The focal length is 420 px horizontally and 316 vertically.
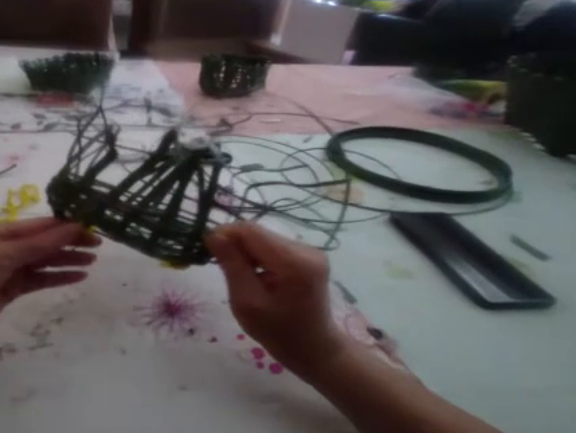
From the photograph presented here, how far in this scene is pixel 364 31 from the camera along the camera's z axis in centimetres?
344.7

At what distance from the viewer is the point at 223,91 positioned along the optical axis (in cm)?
90.6

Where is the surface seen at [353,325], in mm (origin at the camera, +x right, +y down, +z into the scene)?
(47, 119, 419)

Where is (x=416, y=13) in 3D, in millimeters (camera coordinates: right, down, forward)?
(981, -2118, 3481)

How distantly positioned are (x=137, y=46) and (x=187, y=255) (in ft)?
5.33

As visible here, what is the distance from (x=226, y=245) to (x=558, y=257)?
0.48 meters

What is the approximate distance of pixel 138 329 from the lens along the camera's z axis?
34.5 cm

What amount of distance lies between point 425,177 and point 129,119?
19.40 inches

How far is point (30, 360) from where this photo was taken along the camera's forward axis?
29.6cm

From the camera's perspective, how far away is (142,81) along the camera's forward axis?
906 millimetres

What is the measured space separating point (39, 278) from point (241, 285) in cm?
15.2

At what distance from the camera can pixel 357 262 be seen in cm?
50.9

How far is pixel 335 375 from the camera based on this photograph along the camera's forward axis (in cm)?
28.9

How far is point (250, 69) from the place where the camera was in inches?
36.29

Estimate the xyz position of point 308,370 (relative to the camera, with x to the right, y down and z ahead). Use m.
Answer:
(0.006, 0.119, 0.289)

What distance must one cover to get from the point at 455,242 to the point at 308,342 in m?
0.35

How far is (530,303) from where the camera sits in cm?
51.5
